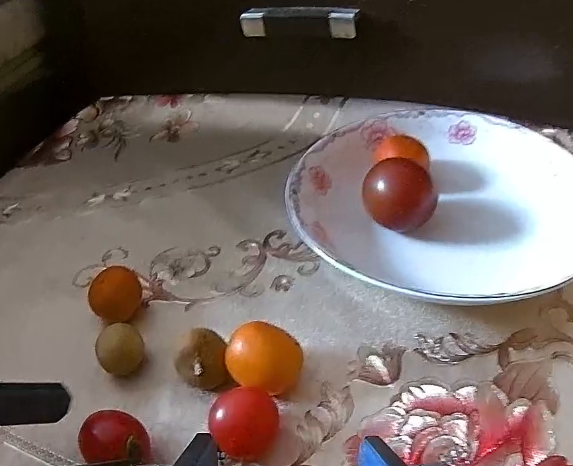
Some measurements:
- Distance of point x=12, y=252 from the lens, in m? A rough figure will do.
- Roughly 0.32 m.
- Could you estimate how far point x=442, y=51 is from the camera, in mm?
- Roughly 342 mm.
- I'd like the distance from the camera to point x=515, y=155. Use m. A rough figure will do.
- Roughly 0.30 m.
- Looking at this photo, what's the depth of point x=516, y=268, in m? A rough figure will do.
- Roughly 0.24 m.
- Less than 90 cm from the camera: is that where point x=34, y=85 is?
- Yes.
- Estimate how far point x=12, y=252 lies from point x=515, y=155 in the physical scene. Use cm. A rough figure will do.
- Roughly 36 cm.
